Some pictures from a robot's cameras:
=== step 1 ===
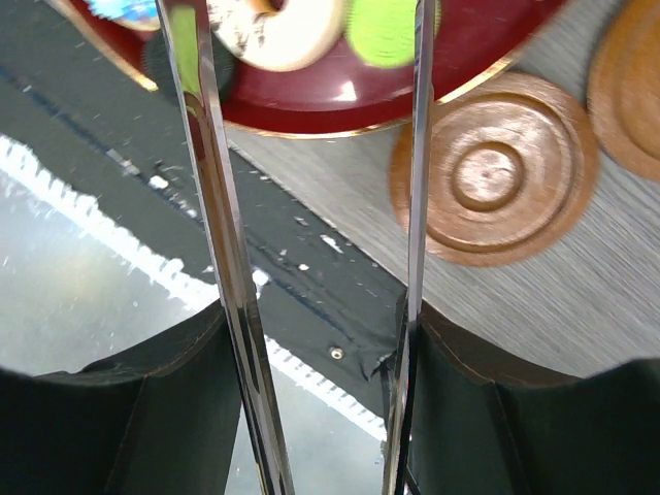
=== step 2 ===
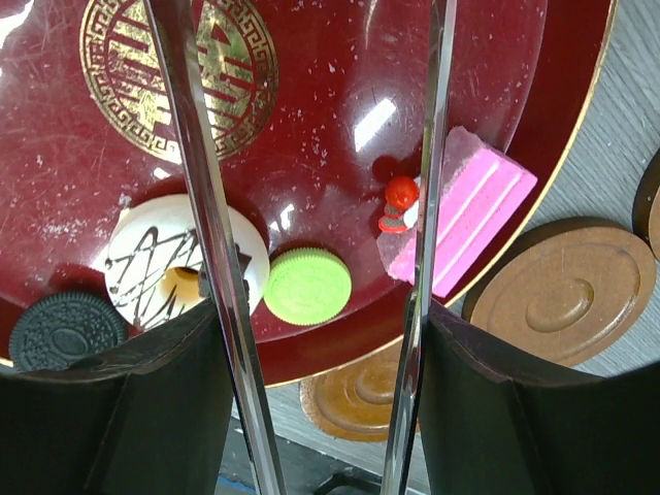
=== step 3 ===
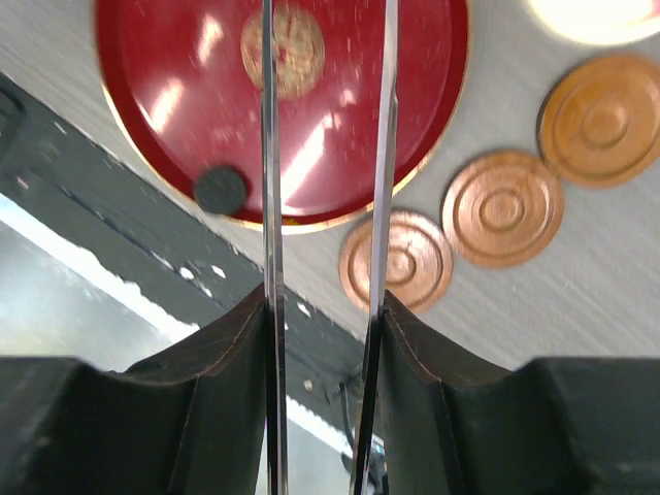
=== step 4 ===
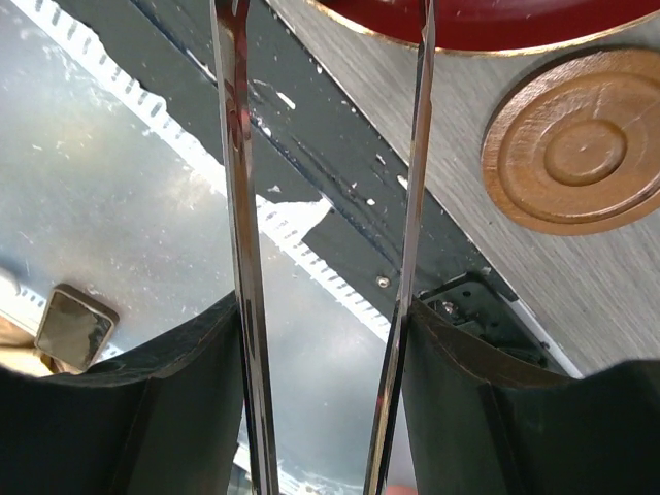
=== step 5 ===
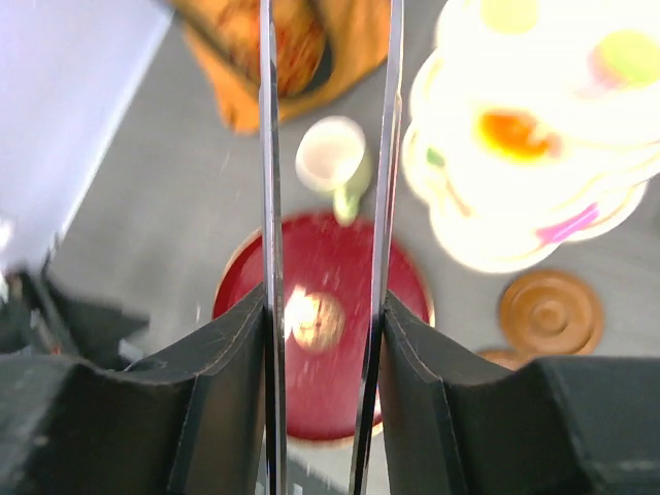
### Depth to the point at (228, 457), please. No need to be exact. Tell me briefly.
It's 8 centimeters away.

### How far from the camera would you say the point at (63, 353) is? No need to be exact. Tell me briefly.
The camera is 36 centimeters from the point at (63, 353).

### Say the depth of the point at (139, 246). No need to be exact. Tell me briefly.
Approximately 65 centimeters.

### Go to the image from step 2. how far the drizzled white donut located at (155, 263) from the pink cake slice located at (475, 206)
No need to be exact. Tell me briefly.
13 centimeters or so.

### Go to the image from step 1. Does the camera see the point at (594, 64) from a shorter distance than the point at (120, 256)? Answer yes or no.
yes

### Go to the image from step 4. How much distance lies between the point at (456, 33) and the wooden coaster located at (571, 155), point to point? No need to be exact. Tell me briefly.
Close to 10 centimeters.

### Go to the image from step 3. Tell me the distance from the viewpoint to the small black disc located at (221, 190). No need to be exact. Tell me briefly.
Maybe 36 centimeters.

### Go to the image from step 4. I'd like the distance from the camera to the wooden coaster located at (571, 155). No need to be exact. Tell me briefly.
23 centimeters or so.

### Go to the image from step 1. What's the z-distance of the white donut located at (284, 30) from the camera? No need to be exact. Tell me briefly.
Approximately 19 centimeters.

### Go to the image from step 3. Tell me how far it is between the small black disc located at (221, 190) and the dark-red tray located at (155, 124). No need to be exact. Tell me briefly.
Looks like 9 centimeters.

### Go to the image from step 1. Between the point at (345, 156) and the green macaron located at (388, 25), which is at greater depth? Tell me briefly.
That's the point at (345, 156).

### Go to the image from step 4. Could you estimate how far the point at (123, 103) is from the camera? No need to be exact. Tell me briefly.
Somewhere near 28 centimeters.

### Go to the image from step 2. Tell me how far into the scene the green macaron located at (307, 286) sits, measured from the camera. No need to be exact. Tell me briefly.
20 centimeters or so.

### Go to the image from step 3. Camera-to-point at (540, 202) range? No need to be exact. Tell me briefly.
It's 36 centimeters away.

